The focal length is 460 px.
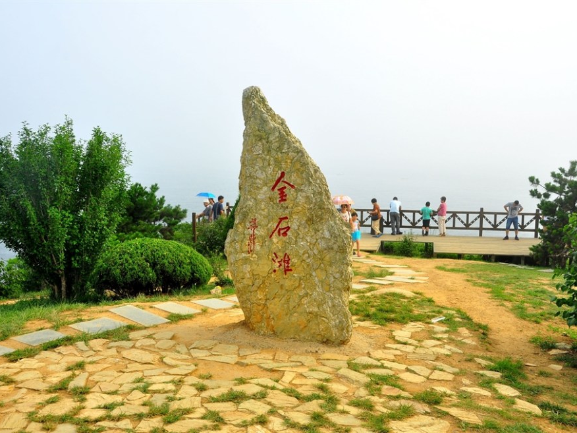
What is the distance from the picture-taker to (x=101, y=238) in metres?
8.12

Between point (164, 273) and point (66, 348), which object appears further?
point (164, 273)

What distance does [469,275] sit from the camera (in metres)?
10.2

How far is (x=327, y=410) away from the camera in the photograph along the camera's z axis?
356 centimetres

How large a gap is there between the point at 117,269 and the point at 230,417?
4905 mm

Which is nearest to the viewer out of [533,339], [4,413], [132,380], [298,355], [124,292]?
[4,413]

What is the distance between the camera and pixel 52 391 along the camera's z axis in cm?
378

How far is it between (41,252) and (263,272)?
457 centimetres

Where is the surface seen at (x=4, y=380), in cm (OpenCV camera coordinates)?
(-247, 142, 400)

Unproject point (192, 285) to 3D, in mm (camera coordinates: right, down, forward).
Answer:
(-1788, 1290, 8573)

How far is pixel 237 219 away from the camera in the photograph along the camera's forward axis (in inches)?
208

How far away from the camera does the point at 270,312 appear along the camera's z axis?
5208 millimetres

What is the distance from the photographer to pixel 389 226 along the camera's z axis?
65.9 feet

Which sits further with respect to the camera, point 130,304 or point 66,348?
point 130,304

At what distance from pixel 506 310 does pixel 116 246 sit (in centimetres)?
664

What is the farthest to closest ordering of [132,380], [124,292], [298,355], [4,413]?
[124,292] > [298,355] > [132,380] > [4,413]

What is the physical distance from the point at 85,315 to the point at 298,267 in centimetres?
308

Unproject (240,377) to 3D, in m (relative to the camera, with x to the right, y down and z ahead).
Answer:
(-0.44, 1.46, 4.17)

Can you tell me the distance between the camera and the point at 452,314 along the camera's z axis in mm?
6775

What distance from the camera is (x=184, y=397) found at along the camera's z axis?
370 centimetres

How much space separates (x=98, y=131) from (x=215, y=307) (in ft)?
12.7

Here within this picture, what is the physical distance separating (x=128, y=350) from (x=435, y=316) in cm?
420

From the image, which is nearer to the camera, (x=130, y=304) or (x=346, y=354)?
(x=346, y=354)
